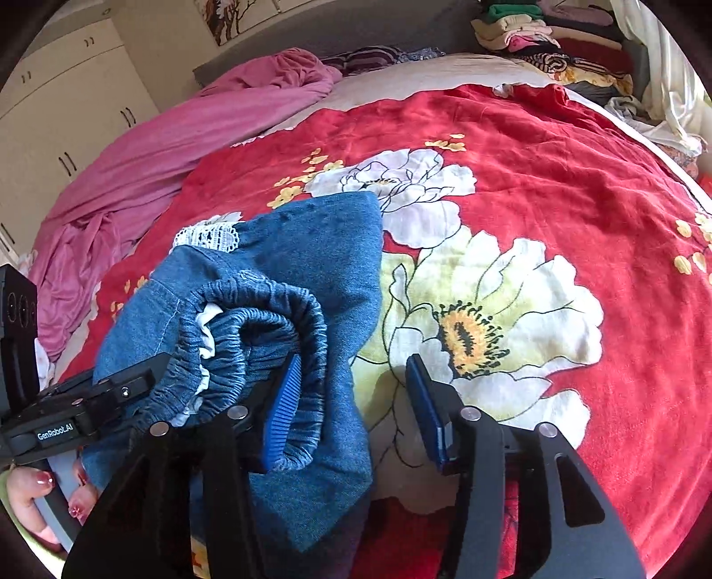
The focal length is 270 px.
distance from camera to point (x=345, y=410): 95 millimeters.
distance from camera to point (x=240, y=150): 482 millimeters.
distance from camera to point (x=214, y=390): 101 millimeters.
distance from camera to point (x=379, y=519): 76 millimeters.
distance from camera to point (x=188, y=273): 153 millimeters.
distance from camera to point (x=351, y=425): 93 millimeters.
